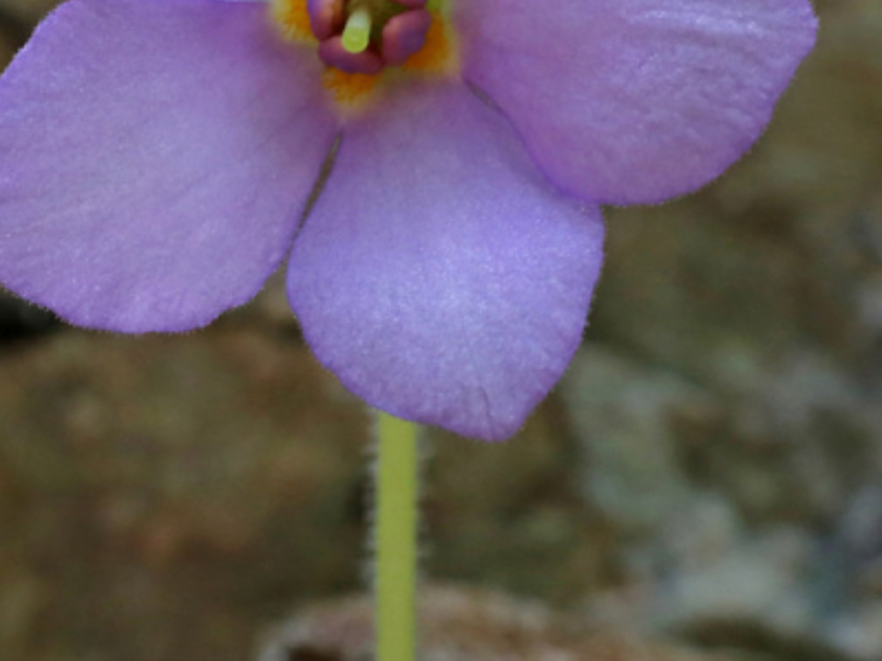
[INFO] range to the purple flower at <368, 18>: 8.1 centimeters
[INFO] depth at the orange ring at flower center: 8.4 centimeters
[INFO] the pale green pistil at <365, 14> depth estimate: 8.1 centimeters
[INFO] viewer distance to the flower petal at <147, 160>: 8.0 centimeters
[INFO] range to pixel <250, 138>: 8.2 centimeters
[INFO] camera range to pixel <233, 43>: 8.3 centimeters
